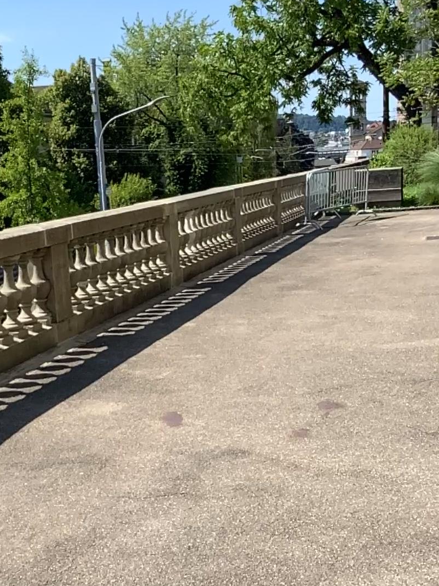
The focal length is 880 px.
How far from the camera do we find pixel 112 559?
342cm

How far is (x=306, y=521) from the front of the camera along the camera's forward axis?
3.63 m

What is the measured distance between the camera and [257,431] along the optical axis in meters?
4.87

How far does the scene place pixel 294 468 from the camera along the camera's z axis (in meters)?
4.25

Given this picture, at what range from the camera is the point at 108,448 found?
4.88m

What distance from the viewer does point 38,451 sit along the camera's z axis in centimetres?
492

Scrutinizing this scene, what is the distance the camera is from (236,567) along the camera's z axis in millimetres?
3283
